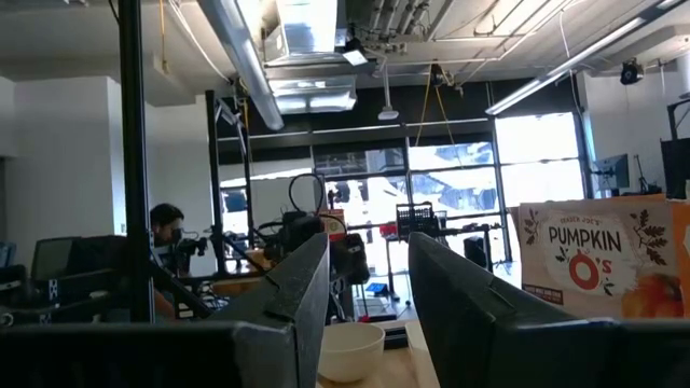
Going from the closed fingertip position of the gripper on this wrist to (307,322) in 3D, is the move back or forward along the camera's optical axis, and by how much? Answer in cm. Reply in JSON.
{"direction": "back", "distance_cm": 4.3}

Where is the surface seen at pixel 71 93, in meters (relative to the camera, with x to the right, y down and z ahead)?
(-2.523, -0.945, 3.270)

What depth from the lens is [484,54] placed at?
3.93 metres

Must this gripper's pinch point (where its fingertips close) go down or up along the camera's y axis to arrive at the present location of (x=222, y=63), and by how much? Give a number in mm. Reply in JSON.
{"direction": "up", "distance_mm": 1314}

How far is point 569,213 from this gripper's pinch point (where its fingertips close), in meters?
0.38

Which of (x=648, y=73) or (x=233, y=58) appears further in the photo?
(x=648, y=73)

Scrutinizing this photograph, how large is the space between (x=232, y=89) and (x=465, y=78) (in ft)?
9.31

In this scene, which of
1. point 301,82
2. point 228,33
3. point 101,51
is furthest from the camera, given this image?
point 301,82

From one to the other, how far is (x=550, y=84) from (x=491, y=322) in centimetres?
536.1

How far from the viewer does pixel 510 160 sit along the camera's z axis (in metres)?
4.48

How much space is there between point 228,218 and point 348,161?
1.62 metres

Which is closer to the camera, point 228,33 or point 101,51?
point 228,33

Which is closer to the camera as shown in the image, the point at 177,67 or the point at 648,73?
the point at 177,67

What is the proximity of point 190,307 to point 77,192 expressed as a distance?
3212mm

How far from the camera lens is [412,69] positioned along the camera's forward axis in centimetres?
412.1

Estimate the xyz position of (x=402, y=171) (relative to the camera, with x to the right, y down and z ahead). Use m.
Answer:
(0.786, -0.280, 4.486)

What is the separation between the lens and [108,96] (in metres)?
3.29

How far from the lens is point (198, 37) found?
3.07 meters

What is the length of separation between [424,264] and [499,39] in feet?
14.06

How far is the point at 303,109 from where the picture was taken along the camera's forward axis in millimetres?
4341

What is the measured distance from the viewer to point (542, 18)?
341.0 cm

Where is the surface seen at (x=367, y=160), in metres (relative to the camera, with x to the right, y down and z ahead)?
(0.335, -0.431, 4.494)

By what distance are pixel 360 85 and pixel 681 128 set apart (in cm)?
347.3

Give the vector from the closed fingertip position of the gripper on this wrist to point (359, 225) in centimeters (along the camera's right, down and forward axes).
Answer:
(22.2, 37.5, 426.7)

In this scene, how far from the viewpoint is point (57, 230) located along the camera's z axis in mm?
3129

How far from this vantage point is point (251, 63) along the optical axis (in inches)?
117.28

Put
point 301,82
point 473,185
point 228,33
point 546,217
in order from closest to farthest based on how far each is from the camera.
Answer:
1. point 546,217
2. point 228,33
3. point 301,82
4. point 473,185
